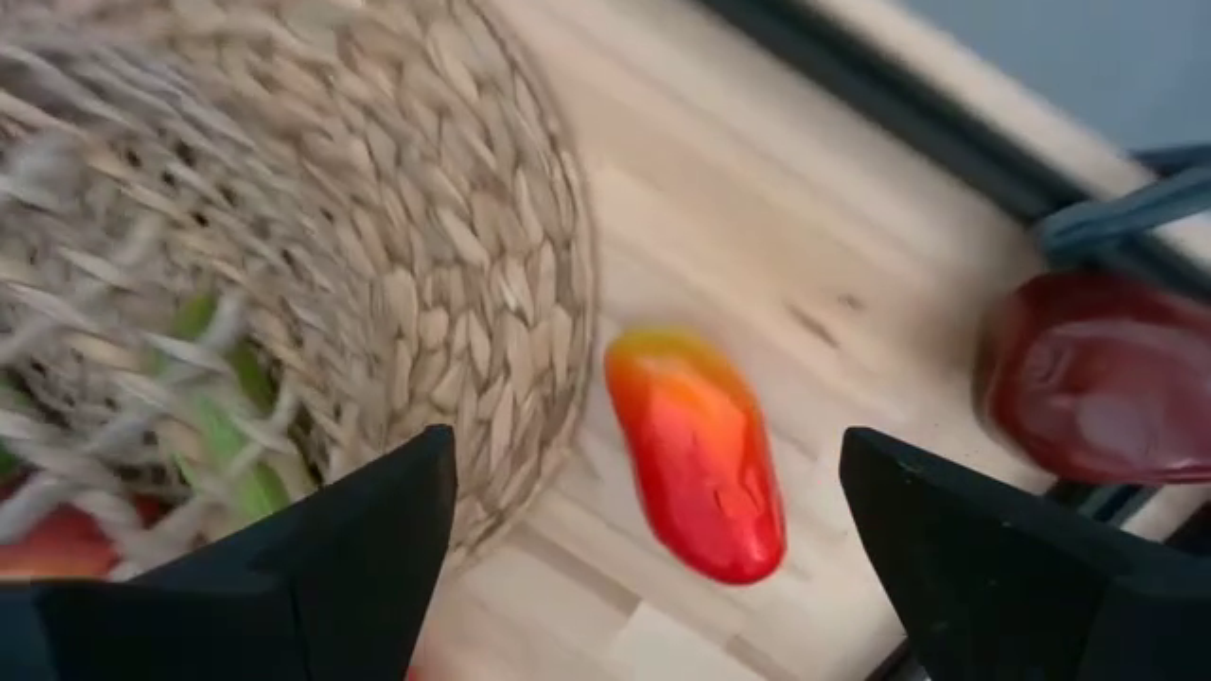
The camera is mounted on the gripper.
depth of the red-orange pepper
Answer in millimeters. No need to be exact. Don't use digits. two hundred forty-five millimetres
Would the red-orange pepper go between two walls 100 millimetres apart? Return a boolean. true
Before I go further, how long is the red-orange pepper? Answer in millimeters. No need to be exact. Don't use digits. one hundred nine millimetres
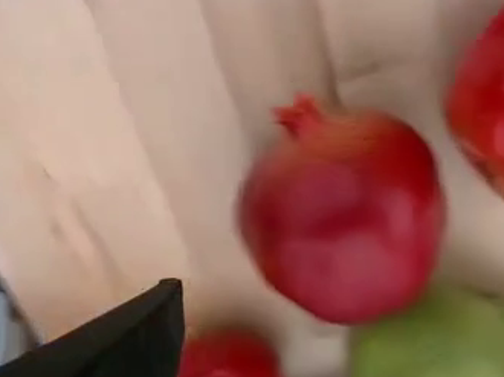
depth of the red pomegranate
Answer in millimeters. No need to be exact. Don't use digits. one hundred fifty millimetres
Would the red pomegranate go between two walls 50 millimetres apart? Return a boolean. false
